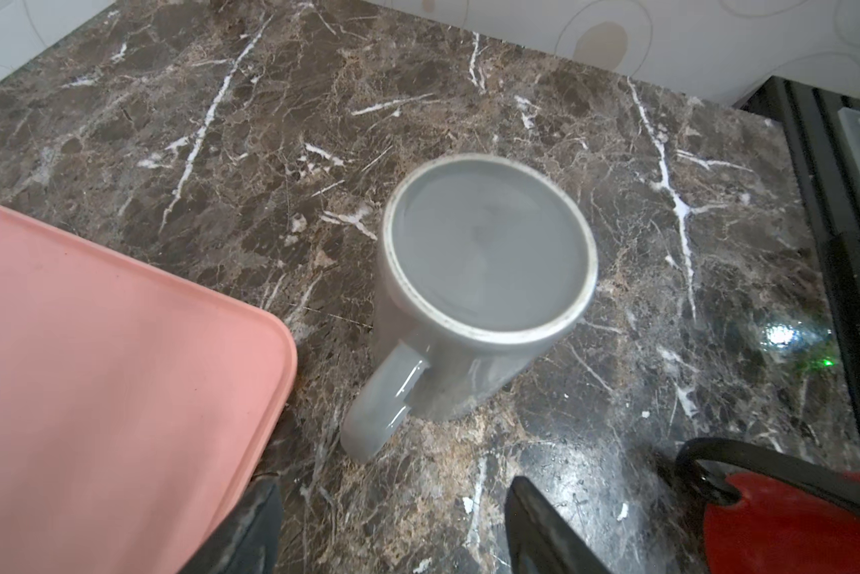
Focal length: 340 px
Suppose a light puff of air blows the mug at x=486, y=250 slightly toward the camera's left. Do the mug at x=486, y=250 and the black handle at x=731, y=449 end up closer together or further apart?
further apart
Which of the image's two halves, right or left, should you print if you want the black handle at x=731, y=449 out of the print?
left
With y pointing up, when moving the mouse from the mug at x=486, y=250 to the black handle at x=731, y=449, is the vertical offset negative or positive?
negative
